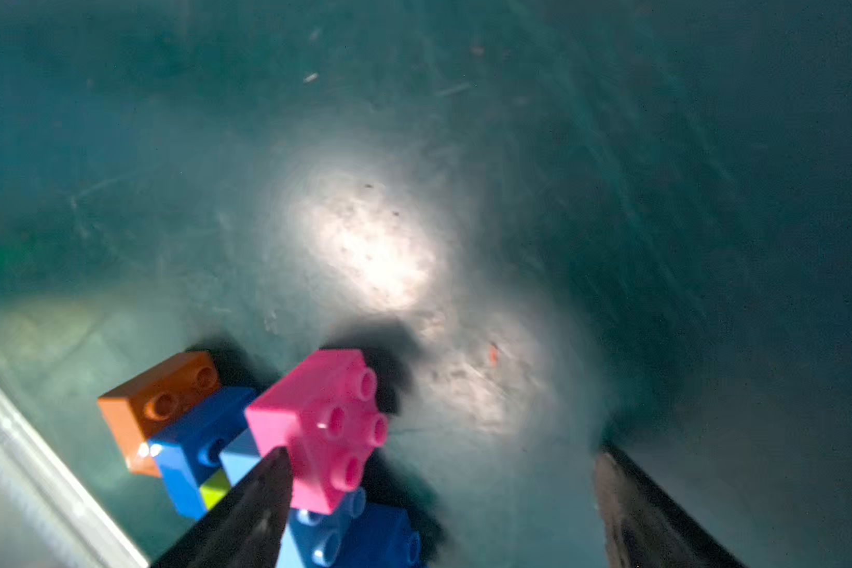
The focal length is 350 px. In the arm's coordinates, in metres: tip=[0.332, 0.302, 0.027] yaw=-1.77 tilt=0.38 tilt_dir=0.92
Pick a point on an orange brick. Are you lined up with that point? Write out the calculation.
Orange brick: pixel (143, 406)
Where the gripper would land: (469, 436)
Gap right in the image ≈ -0.111 m
Gap up in the image ≈ 0.002 m
Image right, in the arm's axes = (cos(yaw), sin(yaw)) = (cos(-1.77), sin(-1.77)) = (-0.198, -0.980)
Image up, in the arm's axes = (-sin(yaw), cos(yaw)) = (0.980, -0.198)
Move = gap right × image right + gap up × image up = -0.111 × (-0.198, -0.980) + 0.002 × (0.980, -0.198) = (0.024, 0.108) m
New position = tip + move = (0.332, 0.302) + (0.024, 0.108) = (0.356, 0.410) m
Distance to move = √(0.024² + 0.108²) = 0.111 m
Lined up (within 0.02 m)? 0.111 ≥ 0.02, so no
